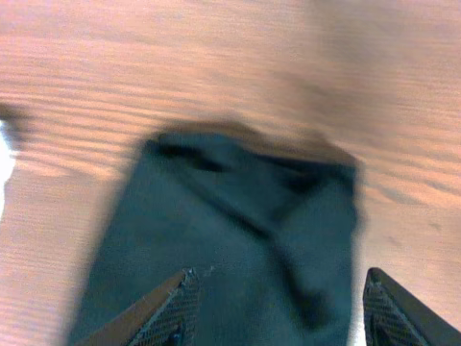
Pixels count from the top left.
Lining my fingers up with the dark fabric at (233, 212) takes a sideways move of 3.8 centimeters left.
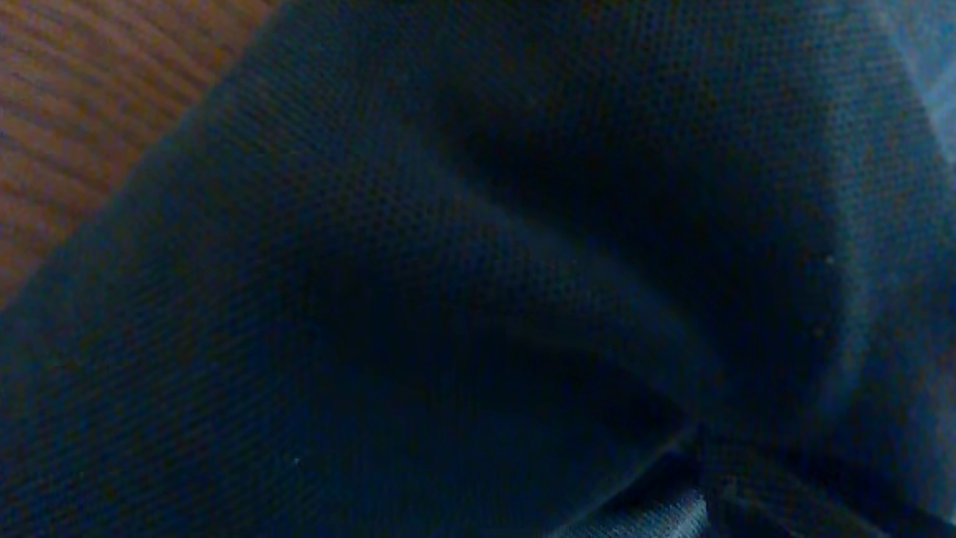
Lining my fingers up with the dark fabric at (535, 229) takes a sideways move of 1.4 centimeters right.
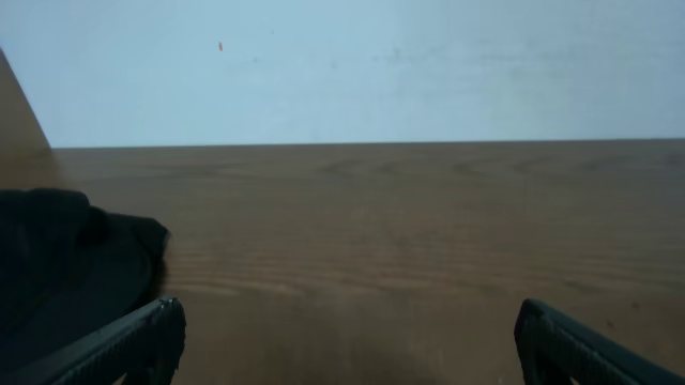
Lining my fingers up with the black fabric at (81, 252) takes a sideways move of 23.8 centimeters left.
